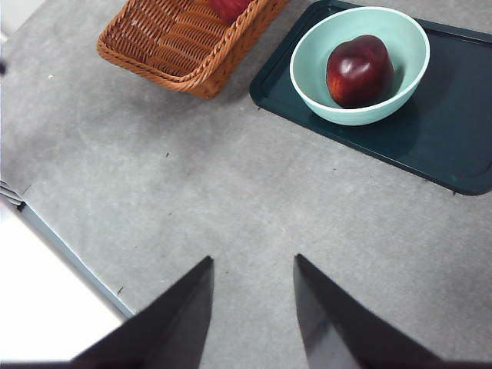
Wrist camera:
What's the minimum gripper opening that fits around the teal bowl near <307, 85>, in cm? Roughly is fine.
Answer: 12
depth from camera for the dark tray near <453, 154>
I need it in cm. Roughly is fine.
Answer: 30
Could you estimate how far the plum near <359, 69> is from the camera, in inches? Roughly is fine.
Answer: 12
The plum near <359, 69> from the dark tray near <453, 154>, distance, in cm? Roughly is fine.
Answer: 11
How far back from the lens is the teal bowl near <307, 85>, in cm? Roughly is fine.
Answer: 34
